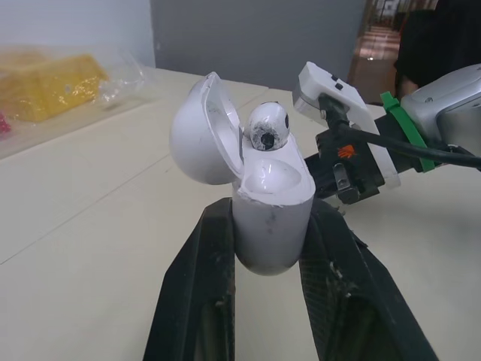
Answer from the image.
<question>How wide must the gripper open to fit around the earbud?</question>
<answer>0.011 metres.</answer>
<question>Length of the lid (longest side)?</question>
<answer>0.028 metres.</answer>
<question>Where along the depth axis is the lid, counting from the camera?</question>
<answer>0.065 metres.</answer>
